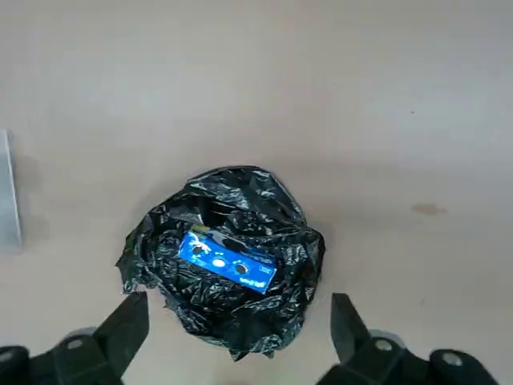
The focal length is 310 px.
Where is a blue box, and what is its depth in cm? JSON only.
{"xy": [200, 249], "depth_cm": 55.9}
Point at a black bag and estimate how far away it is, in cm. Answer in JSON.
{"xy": [241, 202], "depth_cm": 50.5}
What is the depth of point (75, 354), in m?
0.09
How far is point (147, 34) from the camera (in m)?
0.54
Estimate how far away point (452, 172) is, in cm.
60.3
